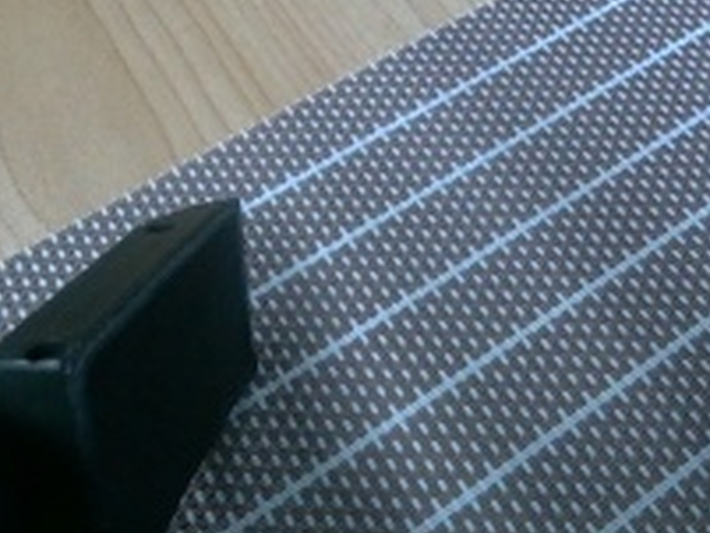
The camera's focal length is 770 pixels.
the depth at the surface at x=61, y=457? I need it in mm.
~68 mm

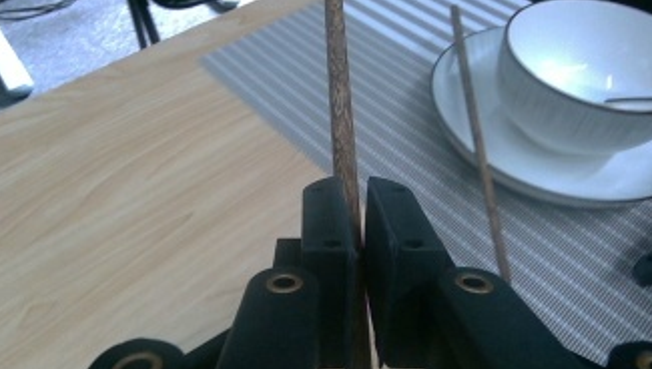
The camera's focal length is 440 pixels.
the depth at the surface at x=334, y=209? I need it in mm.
~90 mm

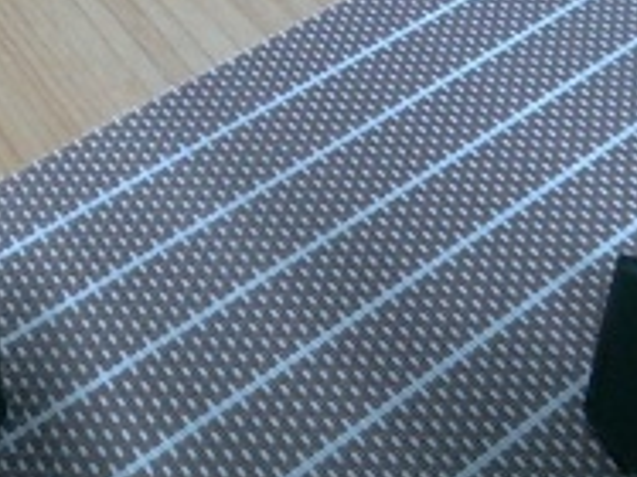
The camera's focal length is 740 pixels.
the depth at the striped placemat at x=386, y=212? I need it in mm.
~117 mm

